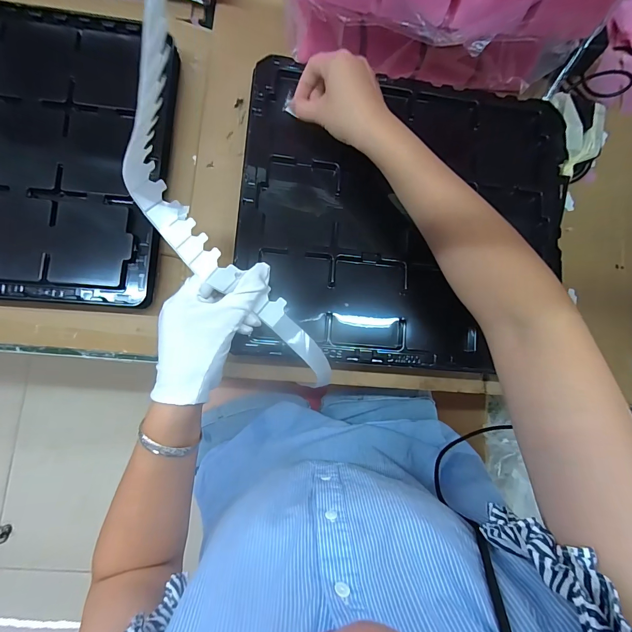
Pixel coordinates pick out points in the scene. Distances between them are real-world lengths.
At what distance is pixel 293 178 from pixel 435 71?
279 millimetres

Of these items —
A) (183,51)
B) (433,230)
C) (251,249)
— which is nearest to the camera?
(433,230)

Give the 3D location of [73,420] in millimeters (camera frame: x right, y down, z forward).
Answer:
(-816, 351, 1147)

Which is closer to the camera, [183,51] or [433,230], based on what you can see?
[433,230]

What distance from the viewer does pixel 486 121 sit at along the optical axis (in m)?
0.414

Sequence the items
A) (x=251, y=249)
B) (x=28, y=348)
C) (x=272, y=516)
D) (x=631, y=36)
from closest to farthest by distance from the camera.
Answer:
(x=272, y=516)
(x=251, y=249)
(x=28, y=348)
(x=631, y=36)

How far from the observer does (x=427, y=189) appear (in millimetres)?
321

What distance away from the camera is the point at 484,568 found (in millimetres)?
220

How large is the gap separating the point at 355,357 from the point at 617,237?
431 millimetres

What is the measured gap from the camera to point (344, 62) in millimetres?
320

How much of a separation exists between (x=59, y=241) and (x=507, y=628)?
53.0cm

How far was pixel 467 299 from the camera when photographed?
0.322 m

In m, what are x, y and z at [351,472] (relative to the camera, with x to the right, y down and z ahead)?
(0.037, 0.160, 0.348)

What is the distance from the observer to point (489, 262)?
11.78 inches

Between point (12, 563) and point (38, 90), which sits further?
point (12, 563)

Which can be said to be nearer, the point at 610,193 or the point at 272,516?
the point at 272,516

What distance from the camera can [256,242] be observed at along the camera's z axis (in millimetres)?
372

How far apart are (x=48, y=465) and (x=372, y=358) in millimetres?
1240

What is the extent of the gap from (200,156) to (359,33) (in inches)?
10.34

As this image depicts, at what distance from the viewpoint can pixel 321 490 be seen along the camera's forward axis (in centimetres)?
31.9

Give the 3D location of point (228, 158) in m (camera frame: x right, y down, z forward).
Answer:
(-0.111, -0.200, 0.433)

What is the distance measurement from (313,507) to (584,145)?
54.6 cm

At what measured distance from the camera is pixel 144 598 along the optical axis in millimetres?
327
